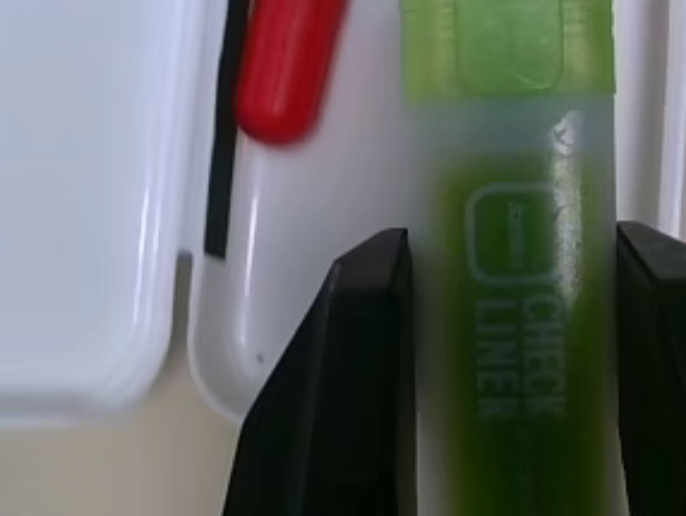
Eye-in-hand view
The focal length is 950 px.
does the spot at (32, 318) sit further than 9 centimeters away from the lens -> Yes.
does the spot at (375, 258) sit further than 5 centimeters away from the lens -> Yes.
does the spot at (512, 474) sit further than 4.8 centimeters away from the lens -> Yes.
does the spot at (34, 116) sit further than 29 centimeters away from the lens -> No.
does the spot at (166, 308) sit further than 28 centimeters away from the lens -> No.
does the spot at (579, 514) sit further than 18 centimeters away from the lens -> No.
